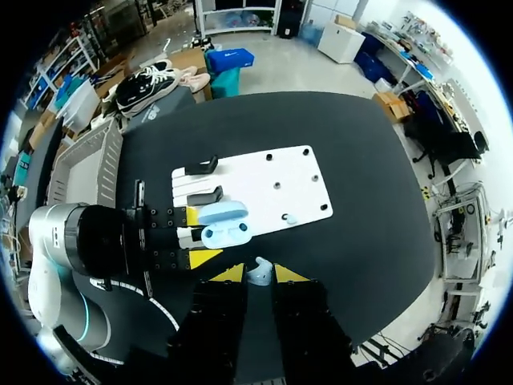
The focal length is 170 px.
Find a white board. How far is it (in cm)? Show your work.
Pixel: (248, 176)
Edge pixels: (242, 154), (258, 234)
Size in pixels = √((258 − 242)² + (234 − 154)²) = 82 px
Physical size ≈ 15.7 cm
Depth = focal length × physical size / size in pixels = 170 × 15.7 / 82 = 32.5 cm
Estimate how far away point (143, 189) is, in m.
0.164
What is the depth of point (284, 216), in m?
0.293
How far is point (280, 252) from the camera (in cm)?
29.5
